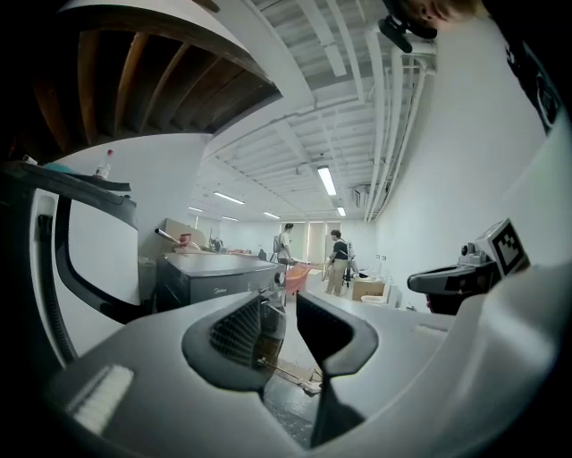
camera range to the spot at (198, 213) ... 448 cm.
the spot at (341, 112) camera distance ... 132 cm.
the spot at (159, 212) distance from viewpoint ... 127 cm.
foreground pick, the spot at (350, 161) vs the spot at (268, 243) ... The spot at (350, 161).
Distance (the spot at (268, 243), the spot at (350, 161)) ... 365 cm.
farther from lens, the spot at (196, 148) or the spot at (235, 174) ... The spot at (235, 174).
